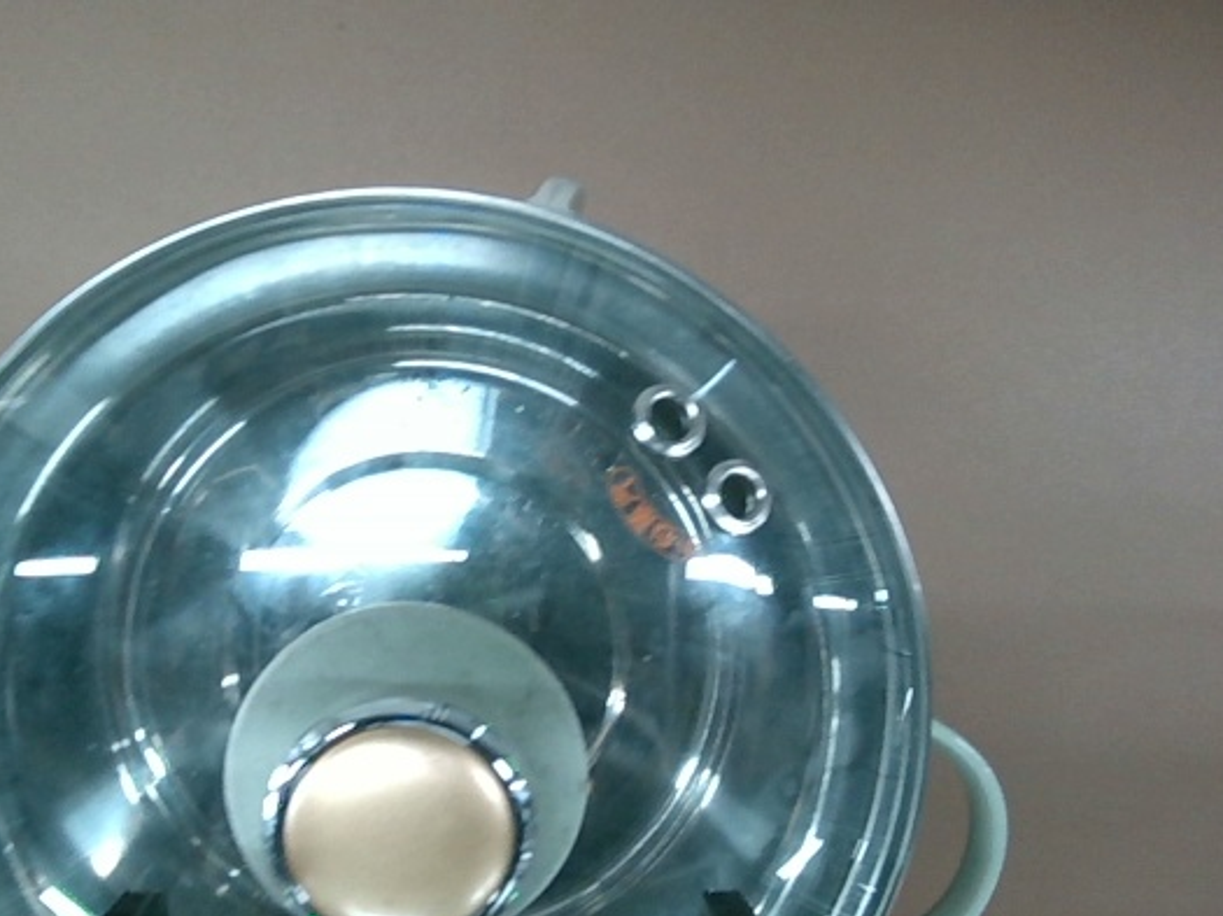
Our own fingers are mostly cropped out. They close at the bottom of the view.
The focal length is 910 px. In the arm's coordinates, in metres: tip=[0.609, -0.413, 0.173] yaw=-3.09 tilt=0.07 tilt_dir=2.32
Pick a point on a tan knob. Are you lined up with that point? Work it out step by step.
Tan knob: at (399, 821)
Where the gripper would land: (435, 911)
Gap right in the image ~ -0.005 m
Gap up in the image ~ 0.025 m
Image right, in the arm's axes = (cos(yaw), sin(yaw)) = (cos(-3.09), sin(-3.09)) = (-0.999, -0.052)
Image up, in the arm's axes = (-sin(yaw), cos(yaw)) = (0.052, -0.999)
Move = gap right * image right + gap up * image up = -0.005 * (-0.999, -0.052) + 0.025 * (0.052, -0.999) = (0.006, -0.025) m
Goal = tip + move = (0.609, -0.413) + (0.006, -0.025) = (0.615, -0.438) m
Distance to move = sqrt(0.006**2 + (-0.025)**2) = 0.026 m
Lined up (within 0.02 m)? 0.026 >= 0.02, so no
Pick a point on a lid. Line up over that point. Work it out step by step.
Lid: at (322, 653)
Where the gripper would land: (435, 911)
Gap right in the image ~ -0.019 m
Gap up in the image ~ 0.047 m
Image right, in the arm's axes = (cos(yaw), sin(yaw)) = (cos(-3.09), sin(-3.09)) = (-0.999, -0.052)
Image up, in the arm's axes = (-sin(yaw), cos(yaw)) = (0.052, -0.999)
Move = gap right * image right + gap up * image up = -0.019 * (-0.999, -0.052) + 0.047 * (0.052, -0.999) = (0.021, -0.046) m
Goal = tip + move = (0.609, -0.413) + (0.021, -0.046) = (0.630, -0.459) m
Distance to move = sqrt(0.021**2 + (-0.046)**2) = 0.051 m
Already lined up (within 0.02 m)? 0.051 >= 0.02, so no
